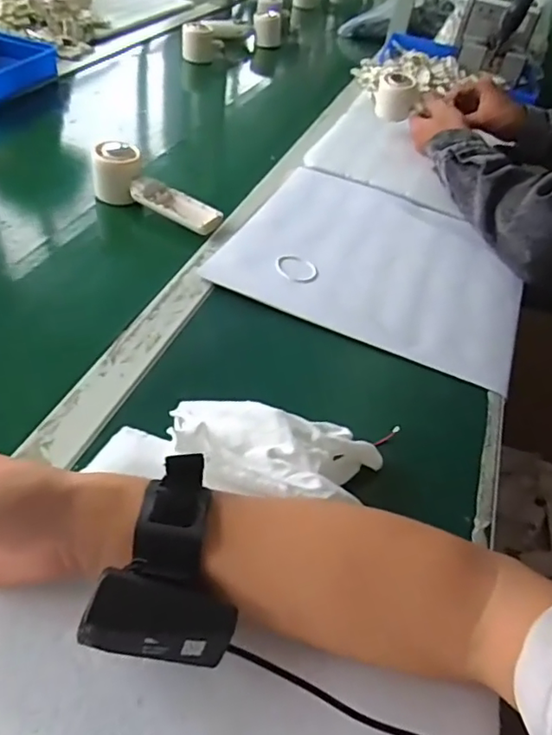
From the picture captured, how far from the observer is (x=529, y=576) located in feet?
0.940

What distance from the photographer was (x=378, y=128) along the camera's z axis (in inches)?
34.14

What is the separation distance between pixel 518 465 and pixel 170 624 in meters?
0.756

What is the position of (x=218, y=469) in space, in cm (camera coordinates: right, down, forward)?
(-3.9, 6.9, 37.2)

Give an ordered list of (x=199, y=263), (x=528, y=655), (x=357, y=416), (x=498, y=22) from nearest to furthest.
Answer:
(x=528, y=655) < (x=357, y=416) < (x=199, y=263) < (x=498, y=22)

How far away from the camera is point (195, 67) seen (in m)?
1.068

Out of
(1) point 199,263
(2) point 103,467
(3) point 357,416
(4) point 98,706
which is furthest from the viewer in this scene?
(1) point 199,263

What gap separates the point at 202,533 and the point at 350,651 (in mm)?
96

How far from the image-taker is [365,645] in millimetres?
279

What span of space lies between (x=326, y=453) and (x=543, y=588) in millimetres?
157

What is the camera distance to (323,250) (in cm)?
62.3

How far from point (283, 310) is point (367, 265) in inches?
5.14

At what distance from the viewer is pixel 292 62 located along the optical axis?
5.309ft

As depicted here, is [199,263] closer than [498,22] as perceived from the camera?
Yes

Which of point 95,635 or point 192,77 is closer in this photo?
point 95,635

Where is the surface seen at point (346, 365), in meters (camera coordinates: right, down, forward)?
(0.067, -0.002, 0.526)

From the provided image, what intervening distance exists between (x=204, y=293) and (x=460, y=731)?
40.7 cm

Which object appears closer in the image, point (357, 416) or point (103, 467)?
point (103, 467)

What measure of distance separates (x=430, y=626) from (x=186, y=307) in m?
0.358

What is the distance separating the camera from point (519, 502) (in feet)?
2.843

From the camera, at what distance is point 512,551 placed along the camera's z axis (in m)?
0.781

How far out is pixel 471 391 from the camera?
51.5 centimetres

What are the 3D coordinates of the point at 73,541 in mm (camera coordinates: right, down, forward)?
(-104, 90, 285)
